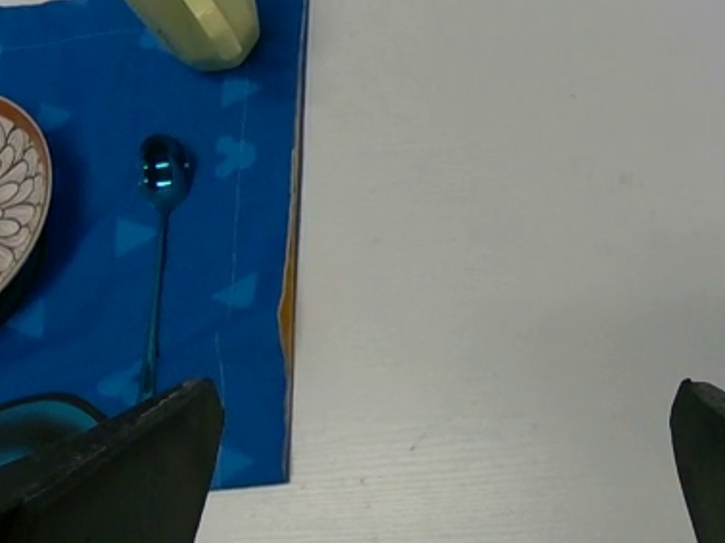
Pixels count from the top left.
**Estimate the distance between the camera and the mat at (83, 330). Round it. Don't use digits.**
Fifty-four centimetres

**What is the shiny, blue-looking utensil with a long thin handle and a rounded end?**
A spoon

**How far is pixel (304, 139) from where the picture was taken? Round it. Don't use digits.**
Fifty-six centimetres

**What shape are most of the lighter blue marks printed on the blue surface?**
Triangles

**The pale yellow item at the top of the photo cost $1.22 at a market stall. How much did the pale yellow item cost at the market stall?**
It cost $1.22.

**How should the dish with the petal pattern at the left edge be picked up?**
Gently, by its rim

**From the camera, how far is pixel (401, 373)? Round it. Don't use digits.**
Forty-seven centimetres

